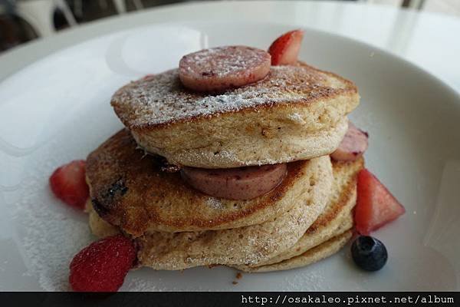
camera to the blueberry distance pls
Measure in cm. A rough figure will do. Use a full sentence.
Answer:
The z-distance from the camera to the blueberry is 23 cm.
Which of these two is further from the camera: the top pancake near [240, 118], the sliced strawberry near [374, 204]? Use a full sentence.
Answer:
Seen from the camera, of the top pancake near [240, 118] and the sliced strawberry near [374, 204] the further one is the sliced strawberry.
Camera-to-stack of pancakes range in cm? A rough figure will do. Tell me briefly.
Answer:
The depth of the stack of pancakes is 21 cm.
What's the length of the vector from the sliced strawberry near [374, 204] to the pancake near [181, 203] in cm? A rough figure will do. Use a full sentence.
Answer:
Measured point to point, the sliced strawberry near [374, 204] and the pancake near [181, 203] are 9 cm apart.
